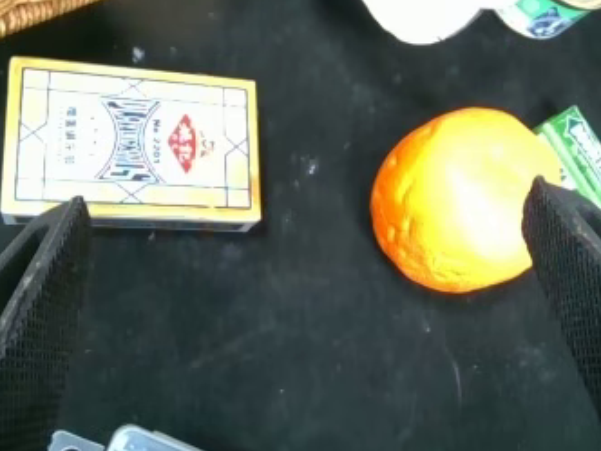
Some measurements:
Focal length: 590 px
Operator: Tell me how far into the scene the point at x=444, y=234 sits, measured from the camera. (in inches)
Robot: 8.4
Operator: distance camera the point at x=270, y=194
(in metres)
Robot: 0.253
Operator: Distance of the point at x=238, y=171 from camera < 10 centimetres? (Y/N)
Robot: N.
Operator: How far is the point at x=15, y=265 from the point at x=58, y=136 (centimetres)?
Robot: 13.2
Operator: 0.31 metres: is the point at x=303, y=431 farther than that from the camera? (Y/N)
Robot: N.
